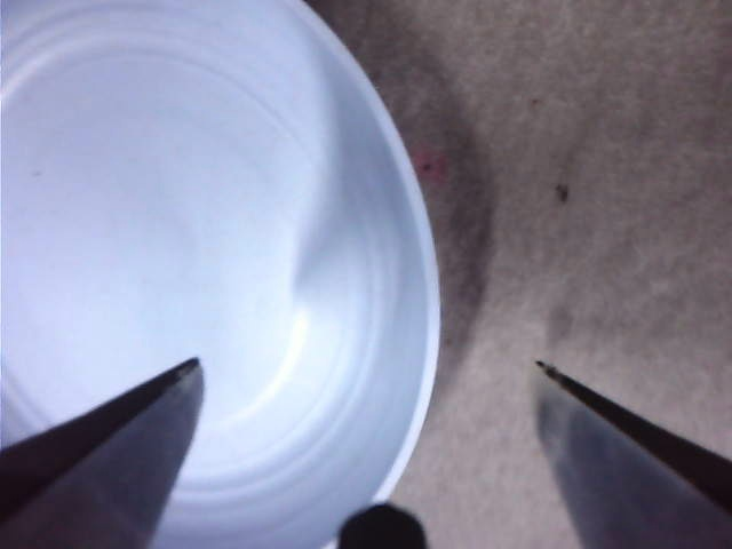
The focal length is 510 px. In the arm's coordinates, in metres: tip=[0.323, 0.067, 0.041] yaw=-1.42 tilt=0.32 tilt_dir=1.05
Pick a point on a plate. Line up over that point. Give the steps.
Plate: pixel (212, 199)
Spot straight below the gripper: (397, 340)
Error right in the image ~ -0.061 m
Error up in the image ~ 0.042 m
Image right, in the arm's axes = (cos(yaw), sin(yaw)) = (cos(-1.42), sin(-1.42)) = (0.150, -0.989)
Image up, in the arm's axes = (-sin(yaw), cos(yaw)) = (0.989, 0.150)
Move = error right * image right + error up * image up = -0.061 * (0.150, -0.989) + 0.042 * (0.989, 0.150) = (0.032, 0.067) m
New position = tip + move = (0.323, 0.067) + (0.032, 0.067) = (0.355, 0.134) m
Length of the move = sqrt(0.032**2 + 0.067**2) = 0.074 m
Lined up before the move (within 0.02 m)? 0.074 >= 0.02, so no
